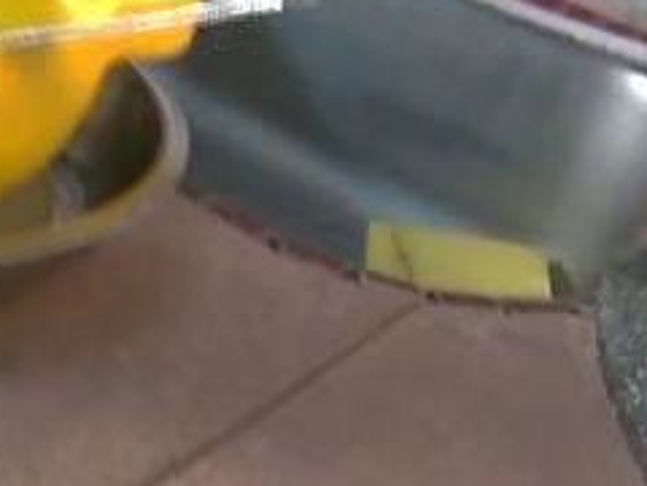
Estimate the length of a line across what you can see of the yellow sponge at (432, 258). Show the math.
Physical span ≈ 9.4 cm
Edge pixels: (367, 245), (550, 282)
Span in the image = sqrt((550 - 367)^2 + (282 - 245)^2) = 187 px
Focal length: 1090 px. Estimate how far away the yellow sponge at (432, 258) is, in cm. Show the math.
Distance = focal length * physical span / span in the image = 1090 * 9.4 / 187 = 54.8 cm
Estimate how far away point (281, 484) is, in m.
0.205
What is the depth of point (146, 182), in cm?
22.4
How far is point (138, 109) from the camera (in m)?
0.250
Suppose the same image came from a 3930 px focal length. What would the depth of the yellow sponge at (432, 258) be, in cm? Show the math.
Distance = focal length * physical span / span in the image = 3930 * 9.4 / 187 = 197.6 cm
